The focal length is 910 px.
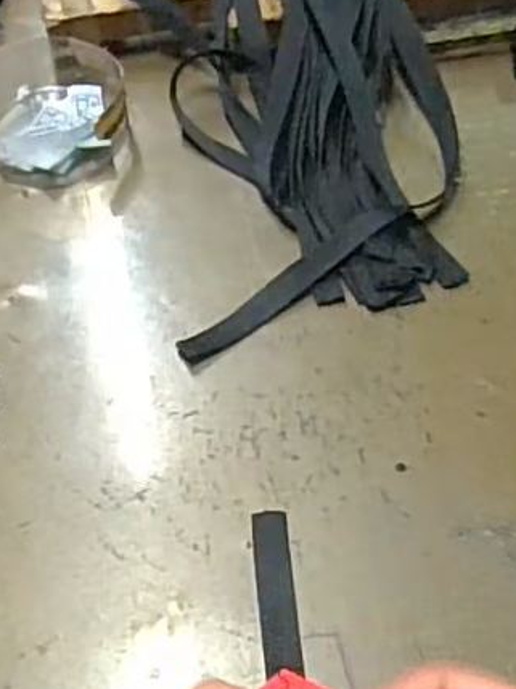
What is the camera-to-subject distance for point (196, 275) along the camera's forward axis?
0.52 meters

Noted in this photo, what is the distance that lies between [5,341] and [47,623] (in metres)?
0.16

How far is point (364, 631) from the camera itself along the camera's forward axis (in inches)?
15.93

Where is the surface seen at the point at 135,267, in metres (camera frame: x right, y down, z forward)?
(-0.071, -0.044, 0.526)

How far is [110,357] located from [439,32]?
330 millimetres

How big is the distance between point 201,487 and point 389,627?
0.364 ft

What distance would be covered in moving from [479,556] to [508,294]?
6.39 inches

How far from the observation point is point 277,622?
40.7cm

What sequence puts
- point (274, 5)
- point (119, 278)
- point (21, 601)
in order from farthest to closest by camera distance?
point (274, 5)
point (119, 278)
point (21, 601)

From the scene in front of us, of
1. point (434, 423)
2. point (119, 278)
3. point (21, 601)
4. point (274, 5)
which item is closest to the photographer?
point (21, 601)

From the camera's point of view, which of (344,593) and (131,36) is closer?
(344,593)

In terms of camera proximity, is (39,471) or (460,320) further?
(460,320)

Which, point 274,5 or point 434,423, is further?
point 274,5

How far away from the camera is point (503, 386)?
48.2cm

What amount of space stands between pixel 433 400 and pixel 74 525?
0.19 metres

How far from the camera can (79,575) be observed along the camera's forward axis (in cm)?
42.1

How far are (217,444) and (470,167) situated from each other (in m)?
0.25

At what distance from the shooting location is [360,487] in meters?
0.45

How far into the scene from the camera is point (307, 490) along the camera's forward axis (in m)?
0.45

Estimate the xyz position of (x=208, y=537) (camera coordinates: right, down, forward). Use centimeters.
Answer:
(-2.4, 9.2, 43.1)

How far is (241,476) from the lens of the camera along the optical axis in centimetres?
44.9

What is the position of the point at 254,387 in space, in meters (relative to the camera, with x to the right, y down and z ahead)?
(-0.002, 0.023, 0.481)

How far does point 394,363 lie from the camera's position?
489mm
